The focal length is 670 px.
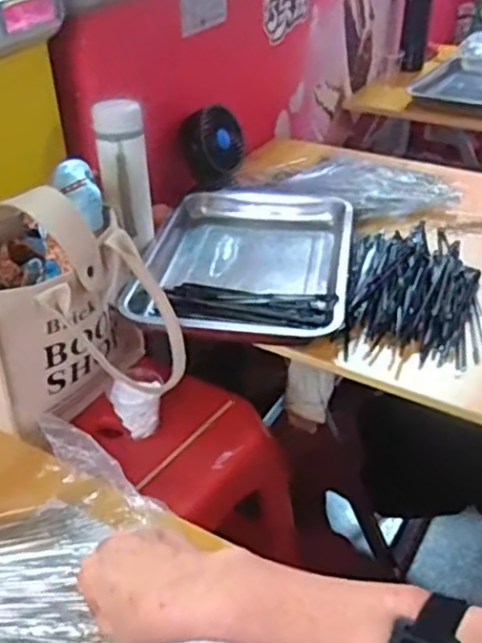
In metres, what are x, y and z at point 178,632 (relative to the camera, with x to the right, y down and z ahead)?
(-0.037, 0.184, 0.392)

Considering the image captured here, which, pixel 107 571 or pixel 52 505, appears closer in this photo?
pixel 107 571

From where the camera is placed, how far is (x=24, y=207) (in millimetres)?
686

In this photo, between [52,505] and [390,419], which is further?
[390,419]

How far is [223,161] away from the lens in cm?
108.1

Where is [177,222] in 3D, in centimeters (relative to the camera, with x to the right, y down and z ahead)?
(-10.1, -15.5, 106.2)

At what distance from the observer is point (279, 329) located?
0.785 metres

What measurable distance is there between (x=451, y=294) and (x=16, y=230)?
537 mm

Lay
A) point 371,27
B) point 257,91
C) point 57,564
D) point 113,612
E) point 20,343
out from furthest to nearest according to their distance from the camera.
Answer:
point 371,27 > point 257,91 > point 20,343 > point 57,564 > point 113,612

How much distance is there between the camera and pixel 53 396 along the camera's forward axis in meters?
0.766

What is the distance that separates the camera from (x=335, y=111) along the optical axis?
1572mm

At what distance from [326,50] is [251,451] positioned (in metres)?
0.990

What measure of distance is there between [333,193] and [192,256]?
243mm

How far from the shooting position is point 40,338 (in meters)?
0.711

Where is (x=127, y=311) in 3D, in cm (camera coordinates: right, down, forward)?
(-13.9, -1.2, 81.7)

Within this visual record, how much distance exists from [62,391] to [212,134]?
49.3cm

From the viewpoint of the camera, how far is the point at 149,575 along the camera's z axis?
418 mm

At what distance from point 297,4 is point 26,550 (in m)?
1.091

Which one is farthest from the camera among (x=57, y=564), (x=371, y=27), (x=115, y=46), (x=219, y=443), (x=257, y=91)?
(x=371, y=27)

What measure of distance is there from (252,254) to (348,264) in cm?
16.5

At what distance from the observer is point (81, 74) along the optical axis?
0.898m

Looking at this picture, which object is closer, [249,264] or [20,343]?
[20,343]

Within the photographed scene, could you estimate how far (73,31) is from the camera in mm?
867
